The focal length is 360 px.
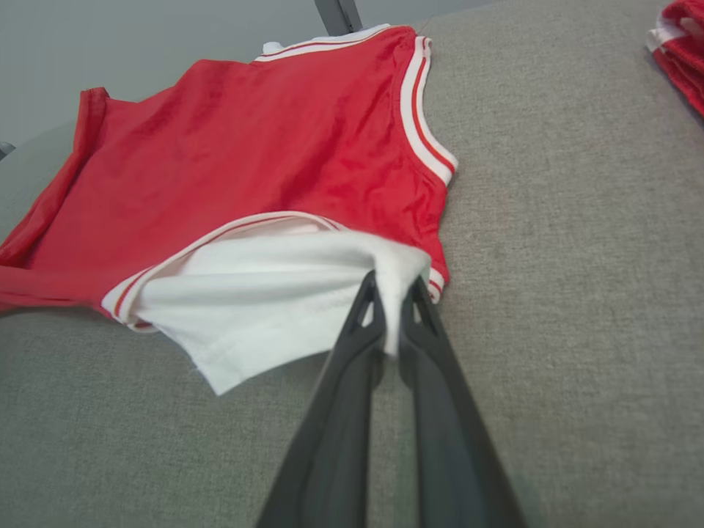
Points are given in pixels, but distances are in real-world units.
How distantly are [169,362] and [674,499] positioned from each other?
23.6 cm

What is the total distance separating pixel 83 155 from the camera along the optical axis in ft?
1.252

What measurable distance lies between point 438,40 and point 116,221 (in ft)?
0.978

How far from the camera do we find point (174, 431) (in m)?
0.191

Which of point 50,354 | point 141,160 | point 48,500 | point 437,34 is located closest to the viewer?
point 48,500

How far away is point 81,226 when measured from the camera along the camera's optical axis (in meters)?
0.318

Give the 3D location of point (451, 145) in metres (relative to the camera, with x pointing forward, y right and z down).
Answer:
(0.211, 0.060, -0.072)

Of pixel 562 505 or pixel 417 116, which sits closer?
pixel 562 505

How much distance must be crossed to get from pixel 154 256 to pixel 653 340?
28.0 centimetres

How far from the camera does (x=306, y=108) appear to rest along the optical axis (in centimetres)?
27.3

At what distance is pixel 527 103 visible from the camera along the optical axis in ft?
0.682

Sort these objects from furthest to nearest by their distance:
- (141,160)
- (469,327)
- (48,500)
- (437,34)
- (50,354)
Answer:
(141,160), (437,34), (50,354), (48,500), (469,327)

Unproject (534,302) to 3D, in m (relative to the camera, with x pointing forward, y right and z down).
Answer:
(0.150, 0.080, 0.017)

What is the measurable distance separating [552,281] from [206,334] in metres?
0.143

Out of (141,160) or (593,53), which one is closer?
(593,53)

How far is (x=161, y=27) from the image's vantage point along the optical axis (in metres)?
0.673

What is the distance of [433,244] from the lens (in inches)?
6.93

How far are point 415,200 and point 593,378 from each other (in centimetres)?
11.6

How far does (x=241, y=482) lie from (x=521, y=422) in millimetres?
125

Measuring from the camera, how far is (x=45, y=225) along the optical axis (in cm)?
34.0

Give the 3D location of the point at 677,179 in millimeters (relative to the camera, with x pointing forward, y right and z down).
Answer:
(151, 155, -41)

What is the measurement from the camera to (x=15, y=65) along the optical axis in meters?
0.798
